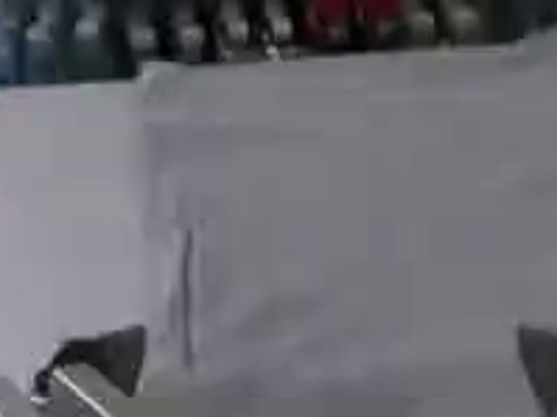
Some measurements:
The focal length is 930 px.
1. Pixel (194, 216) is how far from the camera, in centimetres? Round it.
46 centimetres
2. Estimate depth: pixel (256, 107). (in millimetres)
575 millimetres
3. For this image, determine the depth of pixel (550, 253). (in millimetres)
425 millimetres
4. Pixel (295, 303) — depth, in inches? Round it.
16 inches
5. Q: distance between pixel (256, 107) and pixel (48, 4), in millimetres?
975 millimetres
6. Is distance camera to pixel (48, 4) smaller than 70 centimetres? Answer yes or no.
no
